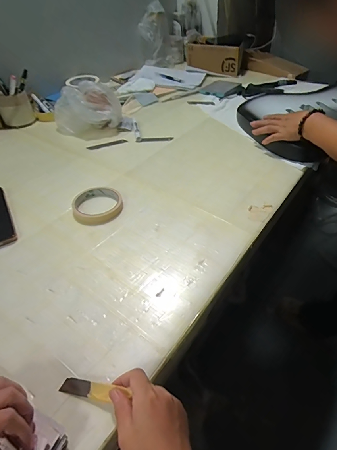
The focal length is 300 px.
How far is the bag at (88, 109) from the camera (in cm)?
82.0
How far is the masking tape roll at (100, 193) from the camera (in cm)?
58.7
